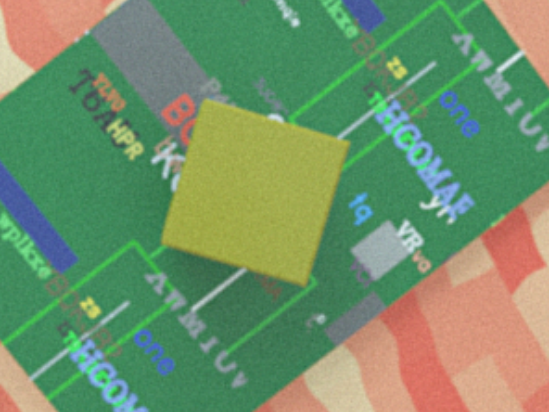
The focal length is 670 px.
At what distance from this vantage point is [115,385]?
27.0cm

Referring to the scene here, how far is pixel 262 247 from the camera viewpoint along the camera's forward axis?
0.222 meters

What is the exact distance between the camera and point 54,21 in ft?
0.859

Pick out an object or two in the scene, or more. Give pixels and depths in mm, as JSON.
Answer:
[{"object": "cube", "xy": [255, 192], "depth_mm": 220}, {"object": "book", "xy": [114, 127], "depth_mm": 260}]

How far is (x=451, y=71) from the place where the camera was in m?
0.277

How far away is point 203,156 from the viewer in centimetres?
21.6

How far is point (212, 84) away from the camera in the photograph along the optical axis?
264 millimetres

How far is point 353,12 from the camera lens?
0.269m
